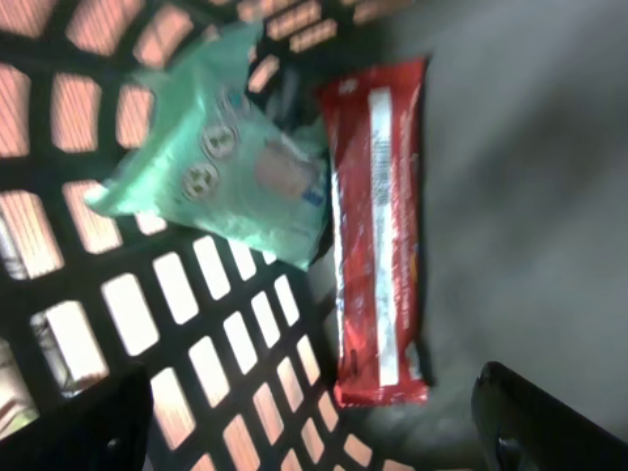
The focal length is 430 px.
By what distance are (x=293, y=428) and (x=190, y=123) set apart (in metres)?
0.148

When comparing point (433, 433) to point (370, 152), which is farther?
point (433, 433)

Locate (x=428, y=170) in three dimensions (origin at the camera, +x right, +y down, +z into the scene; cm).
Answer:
(5.7, -3.2, 21.2)

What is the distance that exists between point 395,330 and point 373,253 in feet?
0.142

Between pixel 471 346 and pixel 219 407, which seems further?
pixel 471 346

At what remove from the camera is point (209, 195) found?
150 millimetres

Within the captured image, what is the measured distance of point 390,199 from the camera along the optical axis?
0.207 meters

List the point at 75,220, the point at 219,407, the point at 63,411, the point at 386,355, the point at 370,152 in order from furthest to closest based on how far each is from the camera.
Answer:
1. the point at 386,355
2. the point at 370,152
3. the point at 219,407
4. the point at 75,220
5. the point at 63,411

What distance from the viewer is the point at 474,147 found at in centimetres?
20.4

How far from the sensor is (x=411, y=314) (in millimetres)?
221

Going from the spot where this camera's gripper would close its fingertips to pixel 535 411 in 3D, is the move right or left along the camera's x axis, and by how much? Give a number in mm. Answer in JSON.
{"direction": "right", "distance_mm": 39}

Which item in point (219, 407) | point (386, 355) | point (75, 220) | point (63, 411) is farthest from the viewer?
point (386, 355)

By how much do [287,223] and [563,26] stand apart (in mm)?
144

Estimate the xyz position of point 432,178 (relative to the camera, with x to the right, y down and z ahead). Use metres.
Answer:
(0.059, -0.028, 0.212)

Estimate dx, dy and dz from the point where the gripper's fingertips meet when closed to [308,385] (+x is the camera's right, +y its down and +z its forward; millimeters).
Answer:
(-1, 45, 129)

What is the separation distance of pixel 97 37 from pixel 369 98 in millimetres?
121

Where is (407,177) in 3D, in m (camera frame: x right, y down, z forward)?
(0.045, -0.028, 0.207)

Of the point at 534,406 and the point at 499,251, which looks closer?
the point at 534,406

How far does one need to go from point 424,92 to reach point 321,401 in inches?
6.60

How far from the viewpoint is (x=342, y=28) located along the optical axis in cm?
18.8

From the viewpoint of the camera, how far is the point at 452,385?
0.763 feet

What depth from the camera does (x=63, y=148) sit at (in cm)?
12.4

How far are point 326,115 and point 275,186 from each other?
5.3cm

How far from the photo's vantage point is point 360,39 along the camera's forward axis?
198mm

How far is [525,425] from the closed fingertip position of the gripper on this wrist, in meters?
0.044

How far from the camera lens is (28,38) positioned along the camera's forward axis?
10.5 centimetres

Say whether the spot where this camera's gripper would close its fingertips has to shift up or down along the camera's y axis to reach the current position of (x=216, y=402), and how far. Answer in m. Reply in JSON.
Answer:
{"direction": "down", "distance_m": 0.031}
